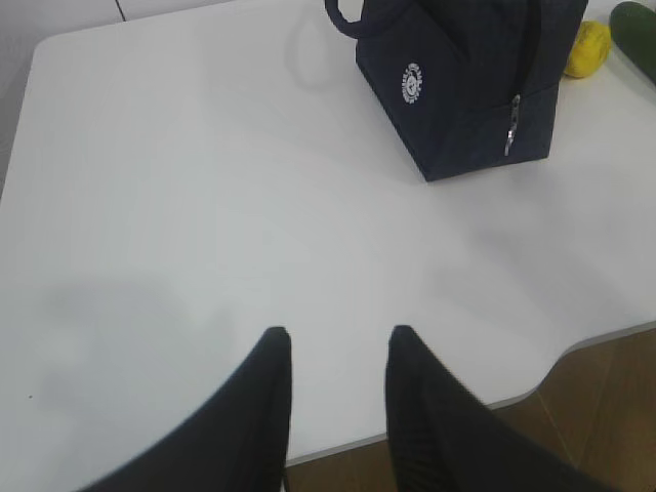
how should the end effector move to reach the little round logo at x=412, y=83, relative to itself
a: right: 0.070 meters, up: 0.032 meters and forward: 0.366 meters
b: left: 0.070 meters, up: 0.032 meters and forward: 0.366 meters
c: right: 0.070 meters, down: 0.032 meters and forward: 0.366 meters
d: left: 0.070 meters, down: 0.032 meters and forward: 0.366 meters
Answer: a
